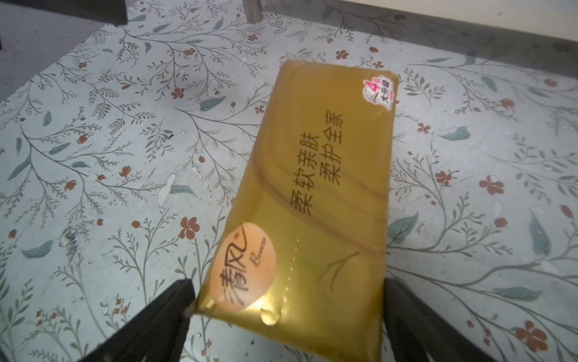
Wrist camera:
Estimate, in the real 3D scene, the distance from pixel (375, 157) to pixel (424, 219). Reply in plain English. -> The real-world distance between pixel (375, 157) and pixel (424, 219) is approximately 92 millimeters.
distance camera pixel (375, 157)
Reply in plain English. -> Pixel (375, 157) is at a depth of 109 millimeters.
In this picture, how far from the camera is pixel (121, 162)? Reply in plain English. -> The distance from the camera to pixel (121, 162) comes out to 215 millimeters.
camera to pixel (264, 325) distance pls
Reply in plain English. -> In this image, the depth of pixel (264, 325) is roughly 78 millimeters.
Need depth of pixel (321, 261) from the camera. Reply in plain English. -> Looking through the camera, pixel (321, 261) is about 87 millimeters away.
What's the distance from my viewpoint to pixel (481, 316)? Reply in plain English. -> The depth at pixel (481, 316) is 132 millimeters.
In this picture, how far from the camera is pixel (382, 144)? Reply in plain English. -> The estimated depth of pixel (382, 144) from the camera is 112 millimeters.
